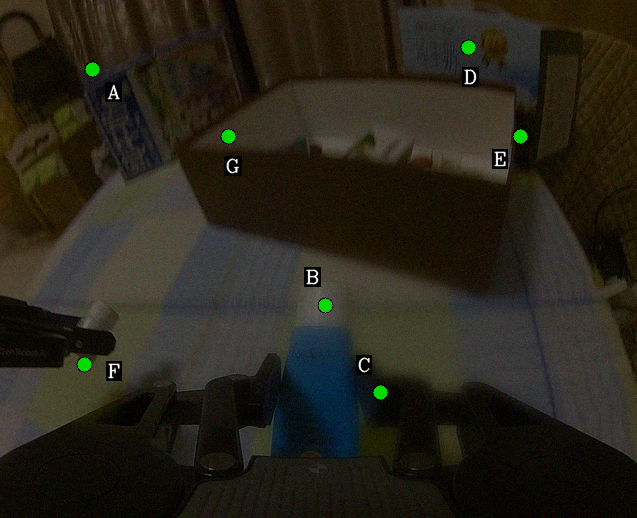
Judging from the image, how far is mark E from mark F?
~0.603 m
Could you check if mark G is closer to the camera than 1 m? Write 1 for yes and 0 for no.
1
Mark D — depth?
Approximately 0.375 m.
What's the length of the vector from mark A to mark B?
Somewhere around 2.150 m.
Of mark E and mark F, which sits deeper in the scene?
I think mark E.
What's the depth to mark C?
I'd say 0.097 m.
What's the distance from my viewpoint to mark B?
Maybe 0.144 m.
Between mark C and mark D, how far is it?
It comes to 0.476 m.
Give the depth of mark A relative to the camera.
1.422 m from the camera.
